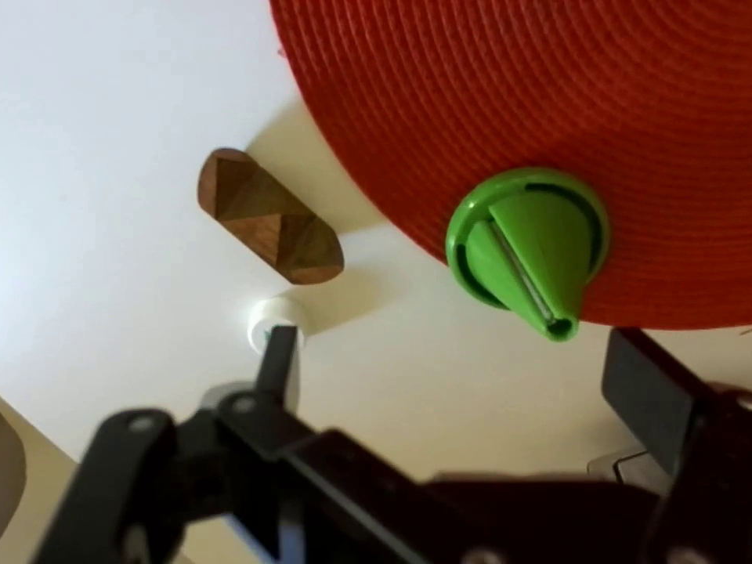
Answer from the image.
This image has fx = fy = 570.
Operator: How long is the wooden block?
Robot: About 74 mm.
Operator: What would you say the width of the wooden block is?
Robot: Close to 32 mm.
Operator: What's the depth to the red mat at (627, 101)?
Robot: 230 mm from the camera.
